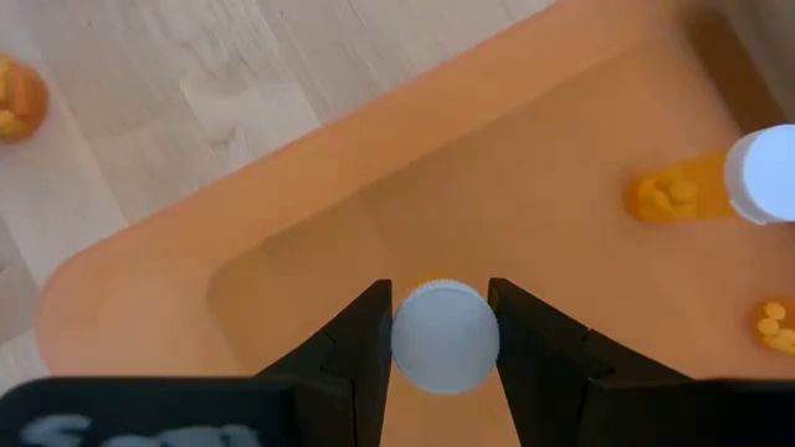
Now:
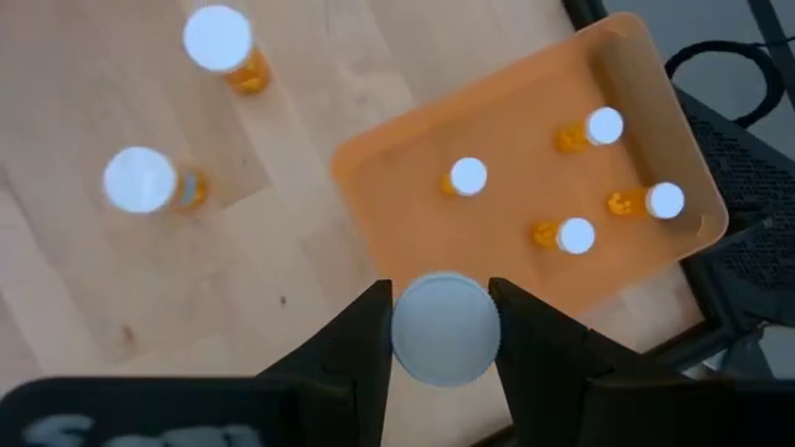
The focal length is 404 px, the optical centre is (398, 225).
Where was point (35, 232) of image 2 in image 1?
out of view
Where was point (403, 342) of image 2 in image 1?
moved
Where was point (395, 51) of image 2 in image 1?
[287, 43]
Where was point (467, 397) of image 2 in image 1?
out of view
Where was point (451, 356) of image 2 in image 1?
moved
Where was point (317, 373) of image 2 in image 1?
on the gripper
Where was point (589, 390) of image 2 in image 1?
on the gripper
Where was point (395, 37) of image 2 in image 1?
[286, 18]
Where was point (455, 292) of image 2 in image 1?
moved
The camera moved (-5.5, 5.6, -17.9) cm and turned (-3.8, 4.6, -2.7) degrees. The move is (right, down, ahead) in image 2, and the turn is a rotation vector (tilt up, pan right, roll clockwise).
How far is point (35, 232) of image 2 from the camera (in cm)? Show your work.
Match in image 1: out of view, so can't triangulate
Depth ~ 32.5 cm
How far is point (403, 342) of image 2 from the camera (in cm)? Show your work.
Match in image 1: it moved, so can't triangulate
Depth ~ 9.3 cm
